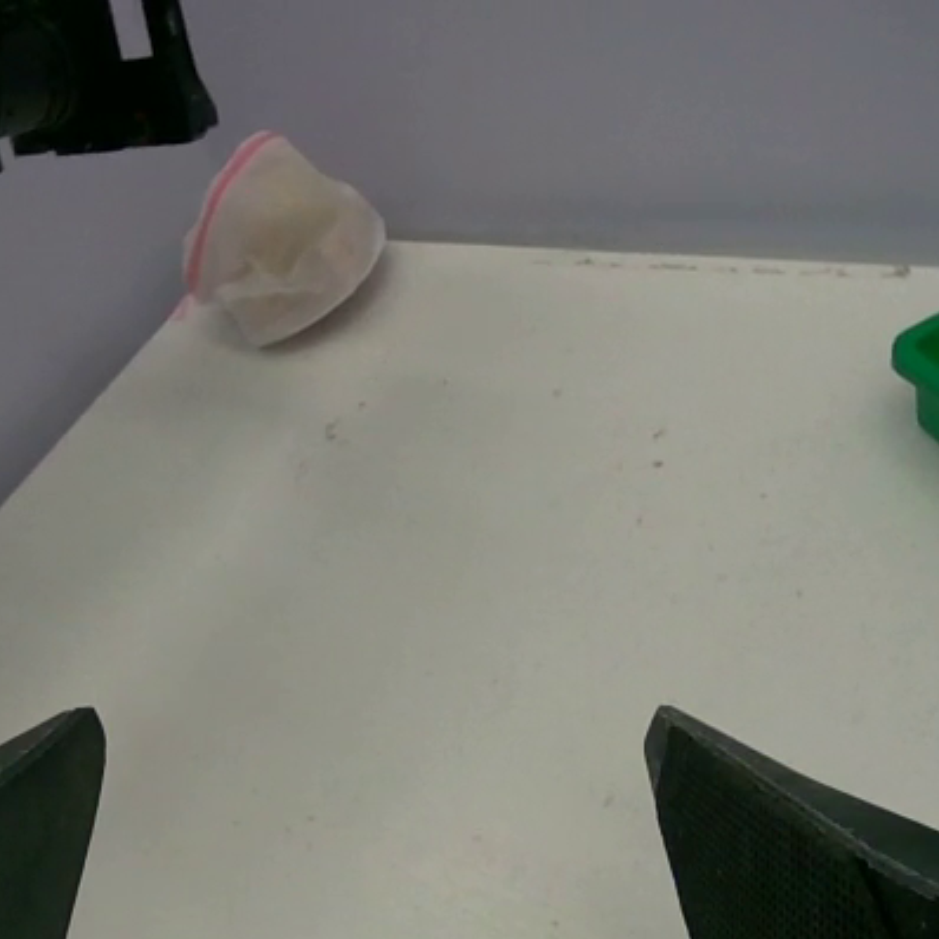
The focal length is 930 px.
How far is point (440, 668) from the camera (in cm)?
56.5
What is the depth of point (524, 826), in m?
0.487
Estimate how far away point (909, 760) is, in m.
0.433
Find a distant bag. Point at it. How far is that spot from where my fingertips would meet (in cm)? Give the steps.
Where the fingertips would meet: at (368, 693), depth ~ 14.9 cm
Distant bag: at (289, 237), depth ~ 76.9 cm
Ahead = object depth - fingertip depth = 76.9 - 14.9 = 62.0 cm
Right of the fingertips ~ -7.2 cm
Down from the fingertips ~ -30.4 cm
Straight-line distance = sqrt(ahead**2 + right**2 + down**2) = sqrt(62.0**2 + (-7.2)**2 + (-30.4)**2) = 69.4 cm
